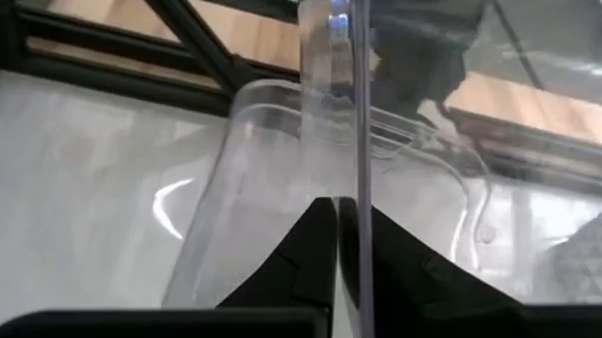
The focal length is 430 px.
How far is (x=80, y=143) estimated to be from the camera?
362 mm

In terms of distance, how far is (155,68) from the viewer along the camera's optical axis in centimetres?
42.7

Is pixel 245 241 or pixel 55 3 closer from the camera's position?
pixel 245 241

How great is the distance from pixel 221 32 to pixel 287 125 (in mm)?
157

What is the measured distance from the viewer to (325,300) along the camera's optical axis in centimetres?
6.2

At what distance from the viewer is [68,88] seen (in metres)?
0.393

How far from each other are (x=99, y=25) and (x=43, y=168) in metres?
0.164

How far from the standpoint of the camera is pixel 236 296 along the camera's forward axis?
0.063m

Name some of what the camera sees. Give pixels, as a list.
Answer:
- tray (470, 71)

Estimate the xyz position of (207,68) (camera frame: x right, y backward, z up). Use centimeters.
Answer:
(-8.4, -38.9, 9.0)

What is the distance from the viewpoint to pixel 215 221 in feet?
1.159

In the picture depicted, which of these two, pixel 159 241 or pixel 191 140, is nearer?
pixel 159 241

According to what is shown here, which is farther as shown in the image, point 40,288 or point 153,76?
point 153,76

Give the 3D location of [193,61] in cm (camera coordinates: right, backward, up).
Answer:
(-10.6, -43.0, 10.7)

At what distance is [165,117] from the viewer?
15.94 inches

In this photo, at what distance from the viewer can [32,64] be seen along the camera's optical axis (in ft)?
1.261

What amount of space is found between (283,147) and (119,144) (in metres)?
0.145

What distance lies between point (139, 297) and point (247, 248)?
8.6 centimetres
